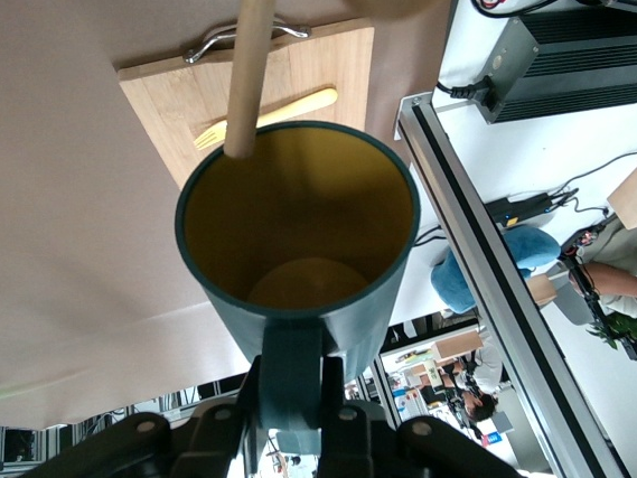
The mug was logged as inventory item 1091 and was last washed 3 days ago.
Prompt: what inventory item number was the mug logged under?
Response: The mug was logged as inventory item 1091.

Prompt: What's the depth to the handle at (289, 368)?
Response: The handle at (289, 368) appears at a camera distance of 0.123 m.

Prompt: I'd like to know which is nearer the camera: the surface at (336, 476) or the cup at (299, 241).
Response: Between the surface at (336, 476) and the cup at (299, 241), the one that comes first in depth is the surface at (336, 476).

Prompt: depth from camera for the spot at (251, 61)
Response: The z-distance from the camera to the spot at (251, 61) is 0.127 m.

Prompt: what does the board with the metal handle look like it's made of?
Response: It looks like it's made of light-colored wood.

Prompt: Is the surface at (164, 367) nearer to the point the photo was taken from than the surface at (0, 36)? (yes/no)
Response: No.

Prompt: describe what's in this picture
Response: A gripper holds a dark teal mug by its handle near a wooden rod, with a board and a yellow fork on the table behind it and a workspace with people in the background.

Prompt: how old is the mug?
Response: I can't tell the mug's age from a photo.

